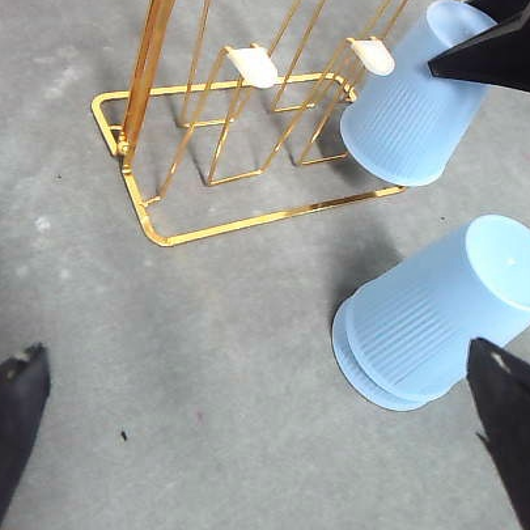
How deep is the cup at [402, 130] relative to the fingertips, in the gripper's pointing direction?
Roughly 11.2 inches ahead of the tips.

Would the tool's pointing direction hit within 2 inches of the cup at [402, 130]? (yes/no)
No.

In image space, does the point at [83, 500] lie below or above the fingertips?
In the frame, the point at [83, 500] is below the fingertips.

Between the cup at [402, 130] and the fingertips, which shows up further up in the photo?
The cup at [402, 130] is further up in the photo.

